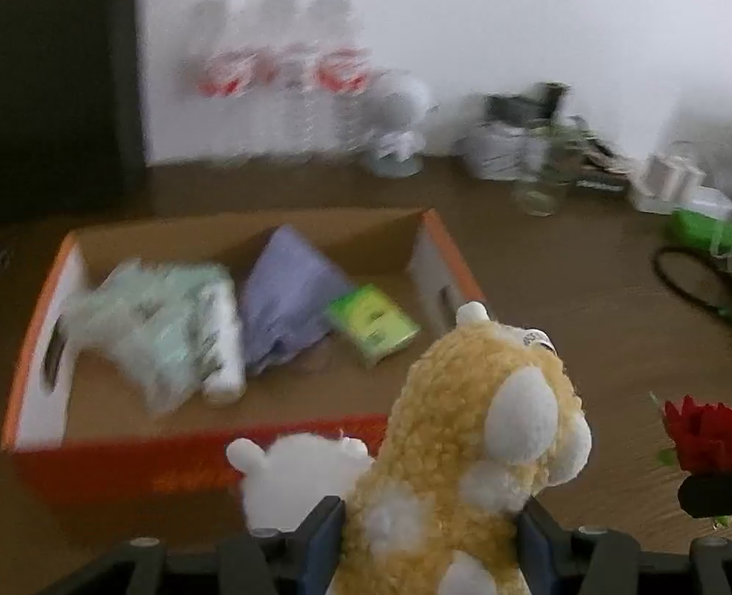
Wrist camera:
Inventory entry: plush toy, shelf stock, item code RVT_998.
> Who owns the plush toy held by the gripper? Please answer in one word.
Unknown
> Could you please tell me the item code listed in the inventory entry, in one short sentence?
The item code is RVT_998.
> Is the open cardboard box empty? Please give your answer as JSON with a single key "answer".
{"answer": "no"}
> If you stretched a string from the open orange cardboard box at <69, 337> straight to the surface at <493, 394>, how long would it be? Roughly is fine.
About 15 in apart.
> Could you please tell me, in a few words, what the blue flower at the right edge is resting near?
The flower is red, not blue.
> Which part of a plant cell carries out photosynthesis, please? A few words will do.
The chloroplast
